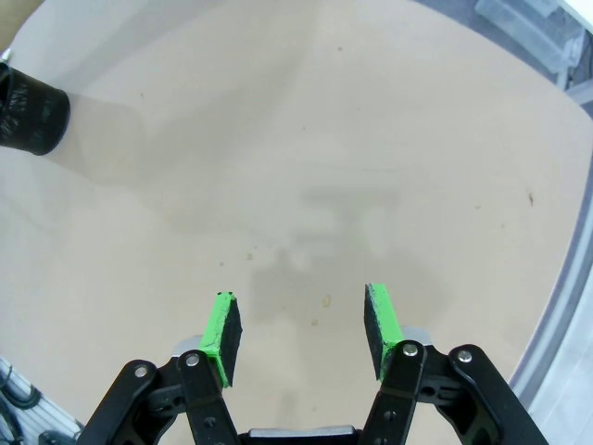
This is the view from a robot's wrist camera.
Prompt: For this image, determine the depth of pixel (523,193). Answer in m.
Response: ~0.238 meters

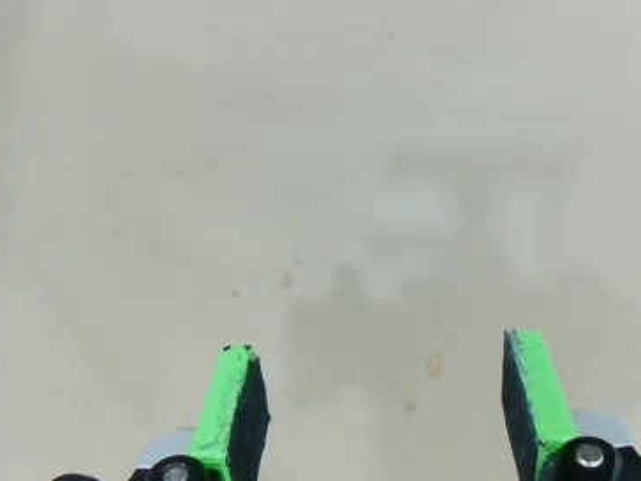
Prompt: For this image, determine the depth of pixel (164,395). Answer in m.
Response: ~0.285 meters

